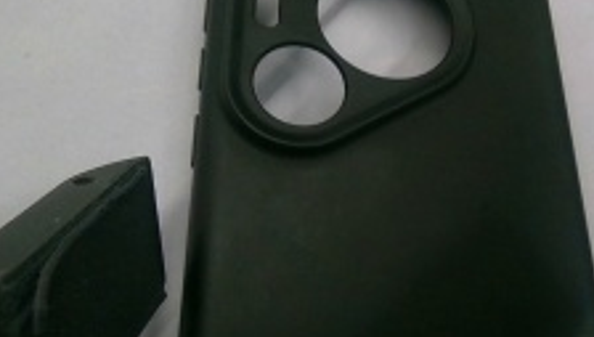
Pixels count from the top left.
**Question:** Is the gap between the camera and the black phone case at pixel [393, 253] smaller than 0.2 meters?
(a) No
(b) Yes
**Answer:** (b)

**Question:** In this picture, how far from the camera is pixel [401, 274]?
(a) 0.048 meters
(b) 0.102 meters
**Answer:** (b)

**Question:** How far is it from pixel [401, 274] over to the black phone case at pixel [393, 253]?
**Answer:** 0.004 meters

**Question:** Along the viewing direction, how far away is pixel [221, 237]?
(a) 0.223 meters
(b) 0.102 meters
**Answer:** (b)

